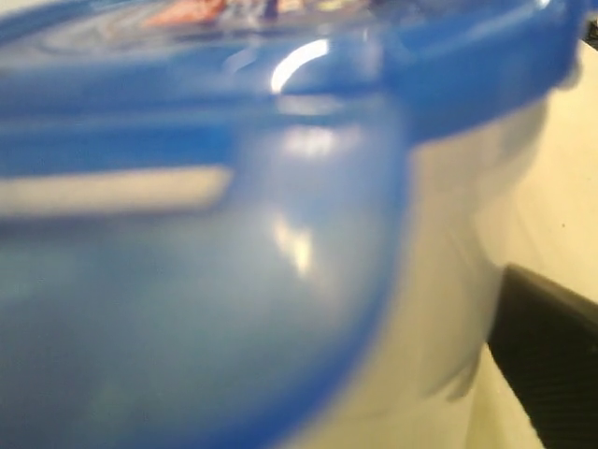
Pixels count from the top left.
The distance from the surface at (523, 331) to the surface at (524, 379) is 1.2 cm.
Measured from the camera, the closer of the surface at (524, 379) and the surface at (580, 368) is the surface at (580, 368).
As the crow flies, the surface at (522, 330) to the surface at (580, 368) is 1.7 cm.
